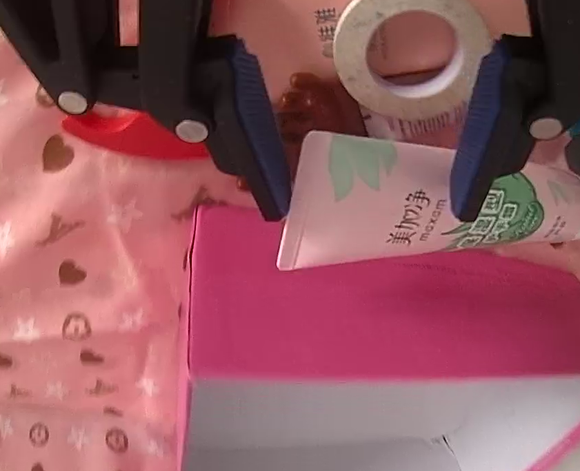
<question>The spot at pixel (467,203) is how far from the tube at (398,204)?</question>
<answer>2.7 centimetres</answer>
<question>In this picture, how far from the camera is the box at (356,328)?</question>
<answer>15.9 centimetres</answer>
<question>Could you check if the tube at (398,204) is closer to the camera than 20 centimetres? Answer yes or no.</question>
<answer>yes</answer>
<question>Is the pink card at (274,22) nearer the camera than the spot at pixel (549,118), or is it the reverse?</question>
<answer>the spot at pixel (549,118)</answer>
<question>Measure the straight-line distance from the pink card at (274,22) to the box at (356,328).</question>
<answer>12.4 centimetres</answer>
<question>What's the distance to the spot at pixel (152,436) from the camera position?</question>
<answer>31.8 centimetres</answer>
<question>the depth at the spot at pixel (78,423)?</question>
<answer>31.2 centimetres</answer>
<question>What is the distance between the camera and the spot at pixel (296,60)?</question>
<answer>16.1 centimetres</answer>
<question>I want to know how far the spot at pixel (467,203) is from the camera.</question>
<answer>10.3 centimetres</answer>
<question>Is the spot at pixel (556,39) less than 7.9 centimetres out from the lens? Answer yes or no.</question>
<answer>yes</answer>
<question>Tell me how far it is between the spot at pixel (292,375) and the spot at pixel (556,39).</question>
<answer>11.8 centimetres</answer>
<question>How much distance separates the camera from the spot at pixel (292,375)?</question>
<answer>13.2 centimetres</answer>
